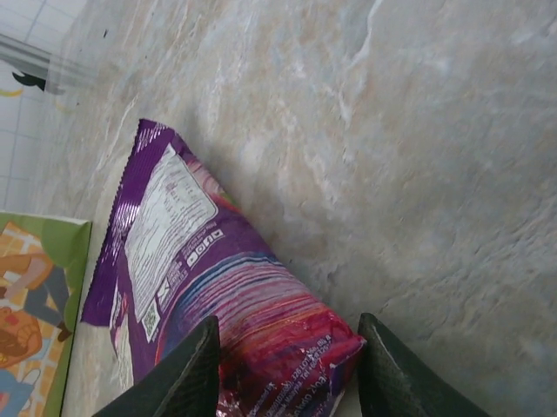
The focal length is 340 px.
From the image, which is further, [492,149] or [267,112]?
[267,112]

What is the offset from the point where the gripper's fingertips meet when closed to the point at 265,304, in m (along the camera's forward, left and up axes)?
(0.004, 0.007, 0.007)

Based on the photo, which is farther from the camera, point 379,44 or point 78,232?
point 78,232

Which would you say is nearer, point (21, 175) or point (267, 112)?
point (267, 112)

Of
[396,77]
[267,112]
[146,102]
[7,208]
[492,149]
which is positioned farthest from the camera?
[7,208]

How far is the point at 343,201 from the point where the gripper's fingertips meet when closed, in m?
0.044

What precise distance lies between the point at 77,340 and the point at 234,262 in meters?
0.249

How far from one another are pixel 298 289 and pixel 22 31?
0.763 meters

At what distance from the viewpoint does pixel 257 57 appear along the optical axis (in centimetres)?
15.6

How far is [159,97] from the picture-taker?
0.757 feet

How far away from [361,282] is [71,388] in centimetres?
29.1

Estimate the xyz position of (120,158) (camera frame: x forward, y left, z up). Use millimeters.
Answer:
(270, 129, 40)

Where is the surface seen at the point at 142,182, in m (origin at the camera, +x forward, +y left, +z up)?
(0.172, 0.071, 0.013)

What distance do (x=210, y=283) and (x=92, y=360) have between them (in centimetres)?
20.3

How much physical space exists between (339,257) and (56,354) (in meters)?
0.284

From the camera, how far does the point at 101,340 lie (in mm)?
245

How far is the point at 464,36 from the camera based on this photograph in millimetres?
90

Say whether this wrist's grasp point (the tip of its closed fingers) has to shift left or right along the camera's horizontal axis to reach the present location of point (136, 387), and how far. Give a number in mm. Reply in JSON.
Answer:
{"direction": "left", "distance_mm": 28}

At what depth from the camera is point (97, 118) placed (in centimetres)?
33.6

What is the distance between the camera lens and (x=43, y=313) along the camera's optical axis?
26.8cm

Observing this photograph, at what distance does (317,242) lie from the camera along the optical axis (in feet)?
0.380

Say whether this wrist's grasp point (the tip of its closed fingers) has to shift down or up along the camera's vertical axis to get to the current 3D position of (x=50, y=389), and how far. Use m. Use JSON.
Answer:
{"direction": "down", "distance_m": 0.113}

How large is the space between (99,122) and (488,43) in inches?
13.30

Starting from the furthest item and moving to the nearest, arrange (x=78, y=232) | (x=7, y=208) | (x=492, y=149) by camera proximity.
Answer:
1. (x=7, y=208)
2. (x=78, y=232)
3. (x=492, y=149)

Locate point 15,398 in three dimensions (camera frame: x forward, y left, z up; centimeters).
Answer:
(25.6, 20.2, -14.4)

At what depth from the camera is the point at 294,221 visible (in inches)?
4.90

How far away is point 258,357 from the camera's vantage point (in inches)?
3.52
